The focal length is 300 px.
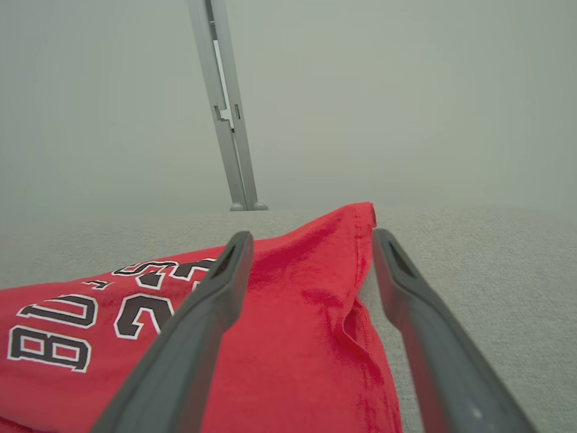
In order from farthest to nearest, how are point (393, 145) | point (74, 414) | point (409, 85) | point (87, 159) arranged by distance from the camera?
point (87, 159) → point (393, 145) → point (409, 85) → point (74, 414)

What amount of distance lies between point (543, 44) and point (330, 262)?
28.14 inches

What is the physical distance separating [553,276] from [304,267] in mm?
258

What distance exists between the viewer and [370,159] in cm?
74.8

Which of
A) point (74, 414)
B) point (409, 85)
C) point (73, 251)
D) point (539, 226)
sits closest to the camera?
point (74, 414)

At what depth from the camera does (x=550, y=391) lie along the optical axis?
192 mm

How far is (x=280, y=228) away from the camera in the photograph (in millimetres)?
426

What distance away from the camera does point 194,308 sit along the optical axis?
0.08 m

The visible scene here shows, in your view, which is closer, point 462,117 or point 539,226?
point 539,226

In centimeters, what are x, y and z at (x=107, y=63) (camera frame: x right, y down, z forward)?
(-43.3, -36.7, 71.6)

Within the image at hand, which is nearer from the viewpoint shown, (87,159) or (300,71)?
(300,71)

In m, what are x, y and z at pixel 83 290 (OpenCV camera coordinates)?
(-0.179, 0.065, 0.264)

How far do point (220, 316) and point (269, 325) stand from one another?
0.639 feet

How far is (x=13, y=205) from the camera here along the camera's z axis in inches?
37.27

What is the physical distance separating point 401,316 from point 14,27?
1.04 metres

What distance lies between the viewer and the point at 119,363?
0.23 metres

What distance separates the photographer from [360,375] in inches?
8.43

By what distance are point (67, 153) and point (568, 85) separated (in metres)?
1.28

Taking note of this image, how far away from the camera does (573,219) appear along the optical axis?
0.75 meters

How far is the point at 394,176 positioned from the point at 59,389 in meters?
0.74

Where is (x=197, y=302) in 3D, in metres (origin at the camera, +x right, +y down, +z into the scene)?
(-0.024, 0.023, 0.079)

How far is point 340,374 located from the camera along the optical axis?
218mm

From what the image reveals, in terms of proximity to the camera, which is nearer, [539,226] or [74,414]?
[74,414]
